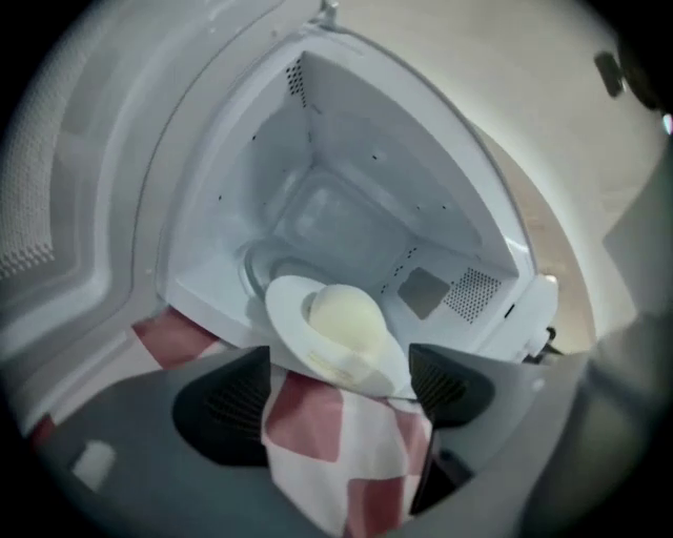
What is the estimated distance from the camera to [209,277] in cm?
11.8

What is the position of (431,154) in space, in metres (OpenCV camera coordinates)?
(0.065, -0.080, 0.087)

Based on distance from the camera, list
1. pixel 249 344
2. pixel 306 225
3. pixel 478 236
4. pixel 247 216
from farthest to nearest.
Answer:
pixel 306 225 > pixel 247 216 > pixel 478 236 > pixel 249 344

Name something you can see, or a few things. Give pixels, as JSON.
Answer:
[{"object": "white dish", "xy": [288, 306]}]

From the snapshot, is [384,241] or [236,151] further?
[384,241]

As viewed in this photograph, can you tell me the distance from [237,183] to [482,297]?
11.48 inches

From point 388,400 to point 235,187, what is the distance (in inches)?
11.76

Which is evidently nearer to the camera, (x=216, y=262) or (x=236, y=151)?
(x=236, y=151)

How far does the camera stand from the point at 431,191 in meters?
0.17

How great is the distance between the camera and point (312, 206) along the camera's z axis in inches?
13.14

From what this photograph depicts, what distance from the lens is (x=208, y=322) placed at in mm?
107

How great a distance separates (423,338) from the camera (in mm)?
203

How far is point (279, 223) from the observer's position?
12.93 inches

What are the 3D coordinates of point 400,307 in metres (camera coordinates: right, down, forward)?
(0.116, 0.074, 0.286)

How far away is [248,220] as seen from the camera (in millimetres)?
206

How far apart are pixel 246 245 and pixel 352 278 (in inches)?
10.04

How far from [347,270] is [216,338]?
11.89 inches

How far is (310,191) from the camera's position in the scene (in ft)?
1.05
